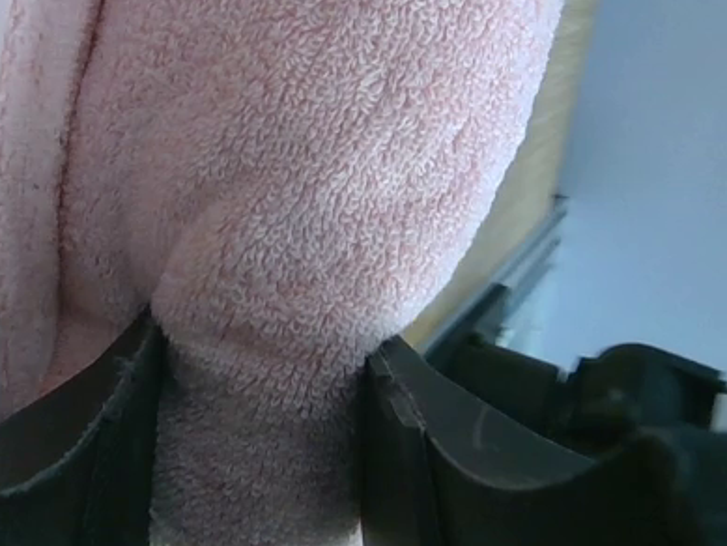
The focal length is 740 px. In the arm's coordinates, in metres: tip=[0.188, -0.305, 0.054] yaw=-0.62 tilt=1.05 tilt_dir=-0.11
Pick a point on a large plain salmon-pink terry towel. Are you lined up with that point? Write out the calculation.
Large plain salmon-pink terry towel: at (189, 49)
Going straight down, the gripper lands at: (98, 263)
Offset right in the picture ≈ -0.015 m, ignoring height (the point only appears right of the landing spot because of the viewpoint)
Offset up in the picture ≈ 0.057 m
Picture right, in the arm's axes = (cos(yaw), sin(yaw)) = (cos(-0.62), sin(-0.62)) = (0.814, -0.581)
Picture up, in the arm's axes = (-sin(yaw), cos(yaw)) = (0.581, 0.814)
Move = offset right × picture right + offset up × picture up = -0.015 × (0.814, -0.581) + 0.057 × (0.581, 0.814) = (0.021, 0.055) m
Goal = tip + move = (0.188, -0.305) + (0.021, 0.055) = (0.209, -0.250) m
Length of the move = √(0.021² + 0.055²) = 0.059 m
Lined up (within 0.02 m)? 0.059 ≥ 0.02, so no
